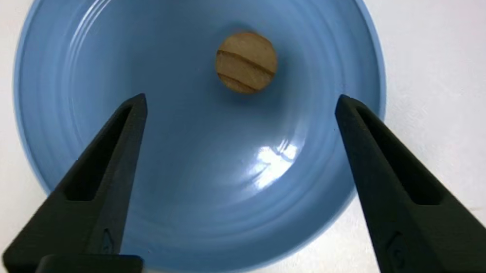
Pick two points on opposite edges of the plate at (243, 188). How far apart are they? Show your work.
Real size ≈ 19.6 cm
Edge pixels: (15, 108), (383, 108)
Apparent size = 383 − 15 = 368 px
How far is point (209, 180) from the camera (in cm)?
19.6
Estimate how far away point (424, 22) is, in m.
0.178
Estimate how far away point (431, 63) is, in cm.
18.1
